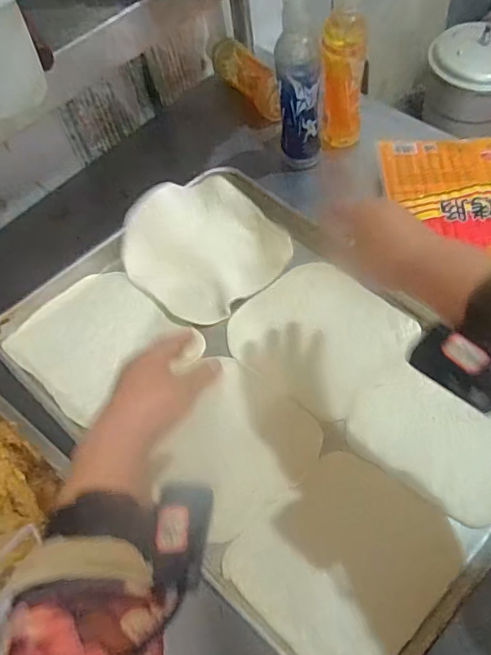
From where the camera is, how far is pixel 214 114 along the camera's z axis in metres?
1.06

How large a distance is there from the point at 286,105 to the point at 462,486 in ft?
2.12

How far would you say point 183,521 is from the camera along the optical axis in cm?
29.5

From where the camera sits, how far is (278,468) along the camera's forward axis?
0.48 metres

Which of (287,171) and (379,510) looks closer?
(379,510)

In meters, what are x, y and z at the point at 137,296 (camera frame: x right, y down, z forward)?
(-0.133, -0.032, 0.644)

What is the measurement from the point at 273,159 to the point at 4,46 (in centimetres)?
52.6

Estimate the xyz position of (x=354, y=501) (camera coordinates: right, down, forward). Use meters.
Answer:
(0.115, 0.185, 0.453)

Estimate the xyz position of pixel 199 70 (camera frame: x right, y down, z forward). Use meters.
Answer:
(-0.079, -0.500, 1.094)

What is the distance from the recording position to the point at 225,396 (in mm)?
540

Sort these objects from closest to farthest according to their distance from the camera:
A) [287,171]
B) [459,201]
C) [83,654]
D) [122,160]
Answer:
[83,654], [459,201], [287,171], [122,160]

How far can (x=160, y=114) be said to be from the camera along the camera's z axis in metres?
1.05

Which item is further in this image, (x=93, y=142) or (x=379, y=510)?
(x=93, y=142)

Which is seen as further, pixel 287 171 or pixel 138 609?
pixel 287 171

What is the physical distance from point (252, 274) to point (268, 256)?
3.1 centimetres

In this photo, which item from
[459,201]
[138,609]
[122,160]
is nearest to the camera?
[138,609]

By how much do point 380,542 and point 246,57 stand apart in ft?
2.95

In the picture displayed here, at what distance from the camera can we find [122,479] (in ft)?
1.05

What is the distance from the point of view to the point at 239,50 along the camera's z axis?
0.99 meters

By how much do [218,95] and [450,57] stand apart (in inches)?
28.37

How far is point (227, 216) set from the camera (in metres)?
0.66

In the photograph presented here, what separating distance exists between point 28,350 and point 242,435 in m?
0.29

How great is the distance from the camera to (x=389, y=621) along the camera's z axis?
1.245 feet
